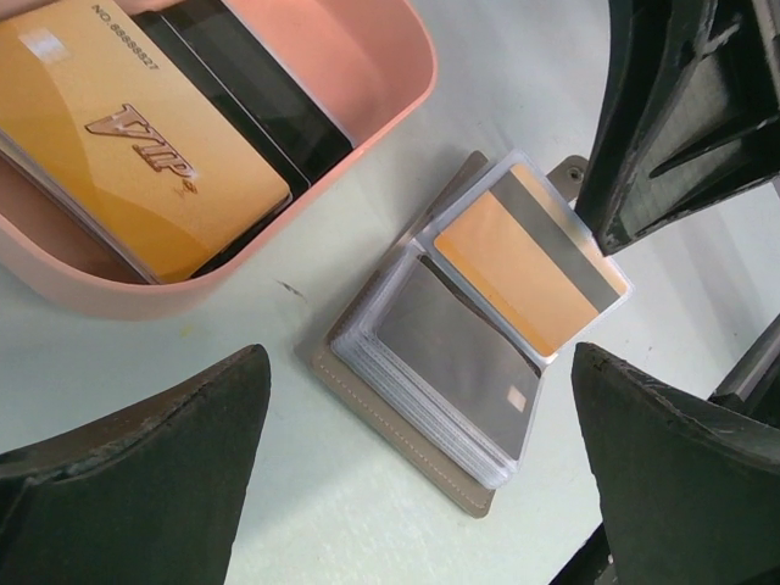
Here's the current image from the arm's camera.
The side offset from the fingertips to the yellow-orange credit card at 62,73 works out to 10 cm to the left.
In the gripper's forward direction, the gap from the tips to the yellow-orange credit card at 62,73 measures 6 cm.
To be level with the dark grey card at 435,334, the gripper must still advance 5 cm.
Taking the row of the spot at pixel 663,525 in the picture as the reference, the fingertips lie above it.
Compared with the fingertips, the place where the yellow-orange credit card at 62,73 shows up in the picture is higher.
